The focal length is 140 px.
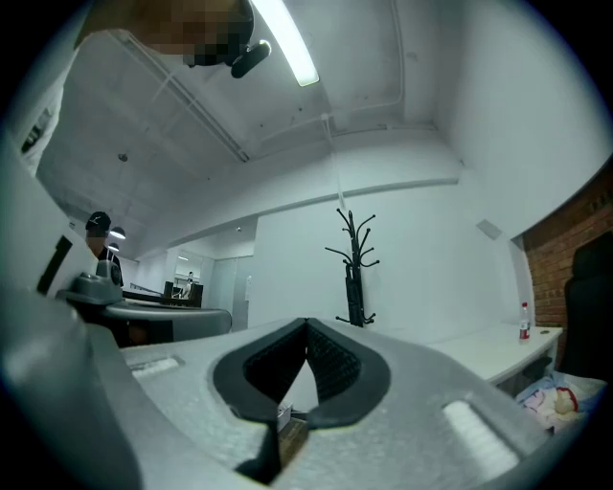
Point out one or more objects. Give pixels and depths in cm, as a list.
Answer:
- umbrella (354, 288): 79.9 cm

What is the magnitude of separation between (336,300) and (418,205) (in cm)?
120.5

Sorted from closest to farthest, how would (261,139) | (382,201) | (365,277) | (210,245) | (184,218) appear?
(365,277) < (382,201) < (261,139) < (184,218) < (210,245)

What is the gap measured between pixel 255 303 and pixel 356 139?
245.3cm

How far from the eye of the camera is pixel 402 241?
1.145 meters

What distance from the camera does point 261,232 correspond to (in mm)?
1744

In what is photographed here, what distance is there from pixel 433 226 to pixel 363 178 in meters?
0.866

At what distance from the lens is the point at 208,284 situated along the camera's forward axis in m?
4.348

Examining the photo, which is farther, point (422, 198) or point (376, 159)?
point (376, 159)

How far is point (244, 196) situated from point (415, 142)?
252.9 centimetres

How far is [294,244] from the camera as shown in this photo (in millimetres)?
1509

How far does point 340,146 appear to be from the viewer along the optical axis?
1756 millimetres

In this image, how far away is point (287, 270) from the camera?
1.425 meters

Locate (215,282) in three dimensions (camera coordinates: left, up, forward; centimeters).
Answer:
(315.6, -135.6, 435.4)

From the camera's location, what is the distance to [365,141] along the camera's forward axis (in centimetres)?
164.8

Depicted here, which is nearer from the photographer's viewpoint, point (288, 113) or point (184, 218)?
point (288, 113)

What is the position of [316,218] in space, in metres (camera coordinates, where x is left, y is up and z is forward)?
(-0.096, 0.263, 1.534)

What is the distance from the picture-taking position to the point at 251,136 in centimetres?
207.7
